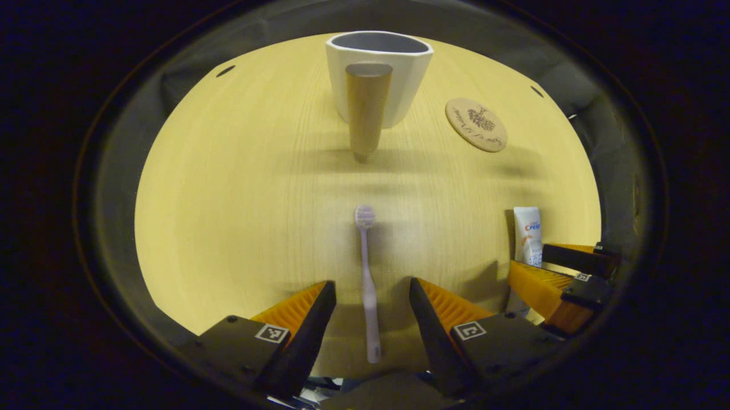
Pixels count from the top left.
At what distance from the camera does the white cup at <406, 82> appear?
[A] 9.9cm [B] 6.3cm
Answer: A
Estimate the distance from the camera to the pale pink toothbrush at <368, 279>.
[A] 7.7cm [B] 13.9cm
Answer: B
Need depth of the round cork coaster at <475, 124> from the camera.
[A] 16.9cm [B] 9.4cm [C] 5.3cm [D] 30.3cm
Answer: A
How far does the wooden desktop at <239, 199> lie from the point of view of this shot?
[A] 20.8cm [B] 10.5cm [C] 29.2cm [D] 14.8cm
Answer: D
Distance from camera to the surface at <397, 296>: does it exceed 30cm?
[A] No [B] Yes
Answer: A
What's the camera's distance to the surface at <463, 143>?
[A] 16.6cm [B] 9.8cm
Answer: A
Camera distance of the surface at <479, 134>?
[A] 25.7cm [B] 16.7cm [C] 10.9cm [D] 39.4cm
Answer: B
